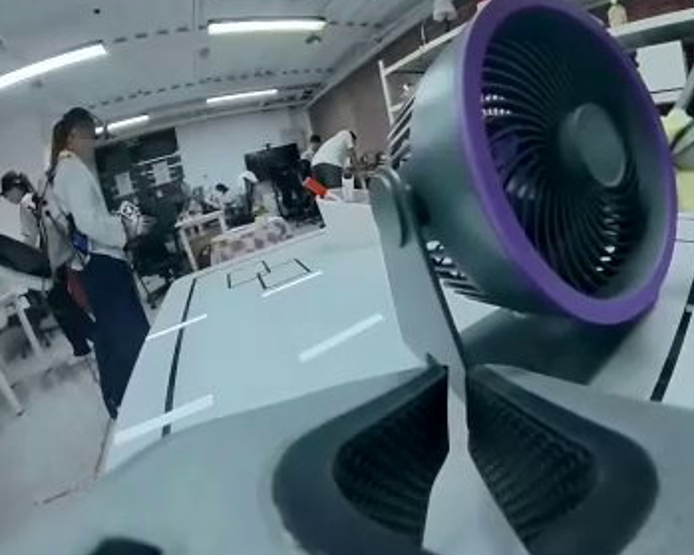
> Give me the range from the camera to the surface at [356, 331].
The depth of the surface at [356, 331] is 10.7 in.
> Which is closer to where the photo was taken from, the surface at [243, 251] or the surface at [223, 62]?
Of the two, the surface at [243, 251] and the surface at [223, 62], the one nearest the camera is the surface at [243, 251].
> From where this photo was taken, how far away is the surface at [356, 345]?
In this image, the depth of the surface at [356, 345] is roughly 10.0 in.
> depth from camera for the surface at [687, 124]
By my estimate, the surface at [687, 124] is 3.6 in from the camera.
> How distant is the surface at [665, 156] from the surface at [356, 331]?
The vector from the surface at [356, 331] to the surface at [665, 156] has a length of 10.4 in.
> Looking at this photo, is the surface at [665, 156] or the surface at [352, 54] farther from where the picture was taken?
Checking the surface at [665, 156] against the surface at [352, 54], the farther from the camera turns out to be the surface at [352, 54].
> If I drew a straight line from the surface at [352, 54] to the surface at [243, 251], how long would it be?
Going straight from the surface at [352, 54] to the surface at [243, 251] covers 163.5 in.
